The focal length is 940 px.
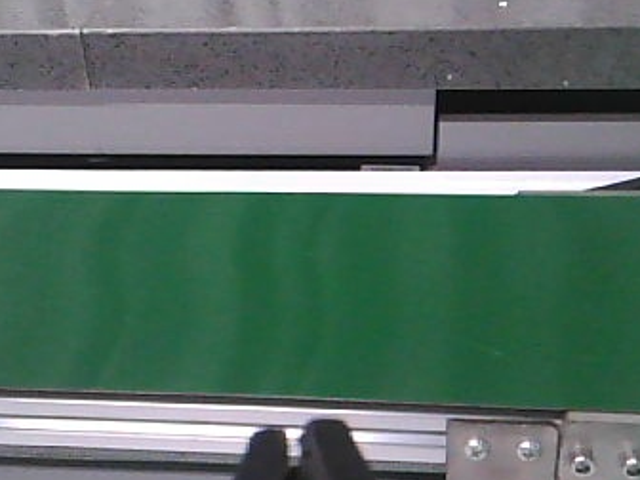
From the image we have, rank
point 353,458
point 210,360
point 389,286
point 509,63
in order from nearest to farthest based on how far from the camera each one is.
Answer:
point 353,458 < point 210,360 < point 389,286 < point 509,63

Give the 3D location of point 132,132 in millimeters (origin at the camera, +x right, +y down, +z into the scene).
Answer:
(-125, -72, 622)

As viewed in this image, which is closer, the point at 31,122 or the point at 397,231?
the point at 397,231

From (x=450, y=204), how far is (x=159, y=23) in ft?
0.87

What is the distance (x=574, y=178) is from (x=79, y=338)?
14.75 inches

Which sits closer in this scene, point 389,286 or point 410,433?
point 410,433

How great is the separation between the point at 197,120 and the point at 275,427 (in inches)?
13.79

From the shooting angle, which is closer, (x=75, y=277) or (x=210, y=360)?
(x=210, y=360)

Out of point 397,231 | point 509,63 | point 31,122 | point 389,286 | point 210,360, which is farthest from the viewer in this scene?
point 31,122

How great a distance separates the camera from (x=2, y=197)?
43.3 centimetres

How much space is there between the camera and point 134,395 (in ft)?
0.99

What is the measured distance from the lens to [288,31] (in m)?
0.57

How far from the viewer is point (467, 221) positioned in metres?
0.40

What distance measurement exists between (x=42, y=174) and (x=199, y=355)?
35.3 centimetres

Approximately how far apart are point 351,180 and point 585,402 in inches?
13.13

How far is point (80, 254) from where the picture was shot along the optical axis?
15.13 inches

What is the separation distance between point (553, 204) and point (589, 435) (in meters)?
0.15

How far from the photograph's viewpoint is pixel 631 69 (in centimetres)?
56.5

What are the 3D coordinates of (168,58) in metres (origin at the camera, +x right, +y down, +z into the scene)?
(-0.095, -0.114, 0.584)

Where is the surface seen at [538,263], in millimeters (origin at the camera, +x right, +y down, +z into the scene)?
(85, 9, 369)

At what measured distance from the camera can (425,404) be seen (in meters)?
0.29

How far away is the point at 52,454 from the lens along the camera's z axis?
1.036 ft

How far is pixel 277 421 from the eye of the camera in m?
0.30
